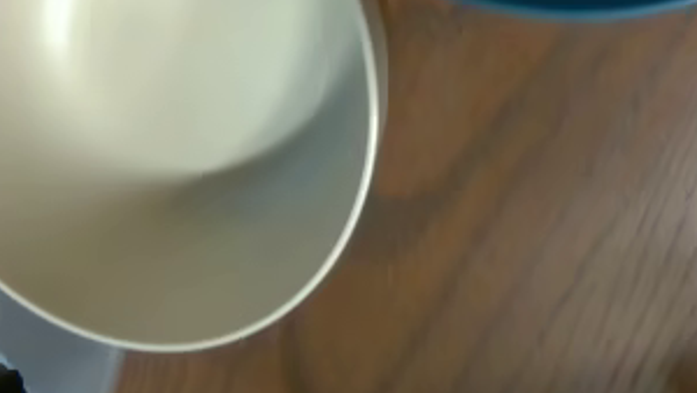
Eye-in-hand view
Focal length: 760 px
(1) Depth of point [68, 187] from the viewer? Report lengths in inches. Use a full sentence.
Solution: From the lens, point [68, 187] is about 11.3in away.
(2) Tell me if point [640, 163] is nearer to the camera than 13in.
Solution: Yes.
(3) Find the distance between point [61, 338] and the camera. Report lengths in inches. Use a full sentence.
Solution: The camera sees point [61, 338] at a depth of 13.5in.
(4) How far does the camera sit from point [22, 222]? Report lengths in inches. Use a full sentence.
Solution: Seen from the camera, point [22, 222] lies at a depth of 10.6in.
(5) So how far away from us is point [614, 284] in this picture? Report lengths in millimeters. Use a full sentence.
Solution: In this image, the depth of point [614, 284] is roughly 255mm.
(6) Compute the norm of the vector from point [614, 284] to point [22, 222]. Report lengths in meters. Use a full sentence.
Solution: Point [614, 284] and point [22, 222] are 0.206m apart.
